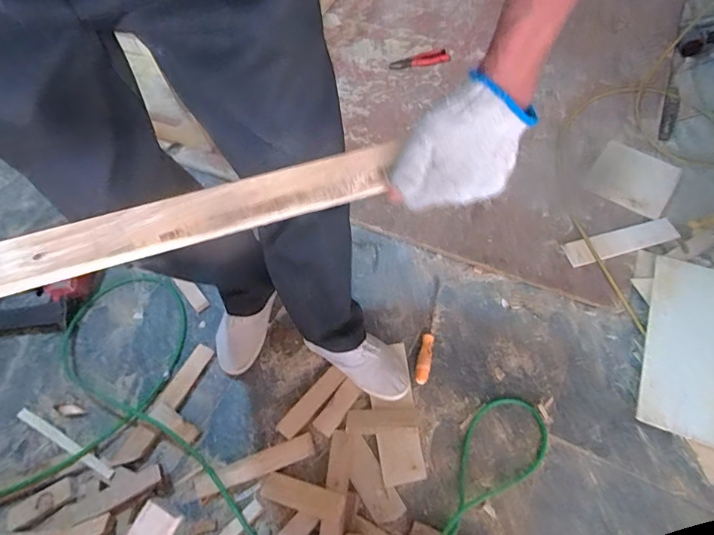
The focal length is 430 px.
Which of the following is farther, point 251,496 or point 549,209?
point 549,209

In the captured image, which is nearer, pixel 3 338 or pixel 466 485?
pixel 466 485

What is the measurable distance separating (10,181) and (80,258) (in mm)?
1131

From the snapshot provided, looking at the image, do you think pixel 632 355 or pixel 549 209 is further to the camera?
pixel 549 209

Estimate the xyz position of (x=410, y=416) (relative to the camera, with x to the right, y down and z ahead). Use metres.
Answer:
(0.102, 0.280, 0.808)

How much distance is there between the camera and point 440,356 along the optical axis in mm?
873

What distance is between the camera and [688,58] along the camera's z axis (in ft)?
3.88

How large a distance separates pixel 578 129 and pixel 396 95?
0.52m

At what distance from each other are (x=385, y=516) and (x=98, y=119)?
2.305 feet

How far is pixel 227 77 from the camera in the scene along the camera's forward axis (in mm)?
467

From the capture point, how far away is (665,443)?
2.356 feet

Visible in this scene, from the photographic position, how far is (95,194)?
50.8 centimetres

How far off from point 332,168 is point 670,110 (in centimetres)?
113.8

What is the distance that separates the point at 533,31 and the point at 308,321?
575 millimetres

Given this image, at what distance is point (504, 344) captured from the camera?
870 mm

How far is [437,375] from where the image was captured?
84.9cm

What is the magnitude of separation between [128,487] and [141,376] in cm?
21.2

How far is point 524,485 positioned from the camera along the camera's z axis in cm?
73.0

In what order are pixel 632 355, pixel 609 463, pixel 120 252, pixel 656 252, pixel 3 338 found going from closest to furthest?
pixel 120 252
pixel 609 463
pixel 632 355
pixel 656 252
pixel 3 338

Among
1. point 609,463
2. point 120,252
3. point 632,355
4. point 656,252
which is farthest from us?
point 656,252

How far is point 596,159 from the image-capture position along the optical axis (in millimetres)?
1075

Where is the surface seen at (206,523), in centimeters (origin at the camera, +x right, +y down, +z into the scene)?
(-25.2, 43.4, 75.9)

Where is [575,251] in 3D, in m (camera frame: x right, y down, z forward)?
(0.488, -0.036, 0.926)
